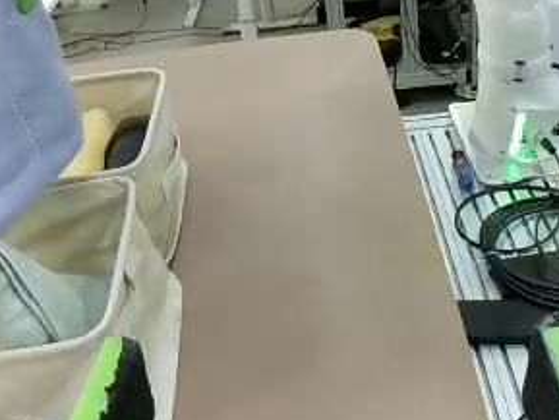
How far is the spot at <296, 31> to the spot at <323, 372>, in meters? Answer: 3.401 m.
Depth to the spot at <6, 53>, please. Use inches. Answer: 20.7 in.
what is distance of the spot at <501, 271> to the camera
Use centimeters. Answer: 84.7 cm.
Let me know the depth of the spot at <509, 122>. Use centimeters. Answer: 101.1 cm.
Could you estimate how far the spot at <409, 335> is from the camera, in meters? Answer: 0.632 m.
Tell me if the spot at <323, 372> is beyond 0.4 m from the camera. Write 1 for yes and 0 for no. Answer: 1
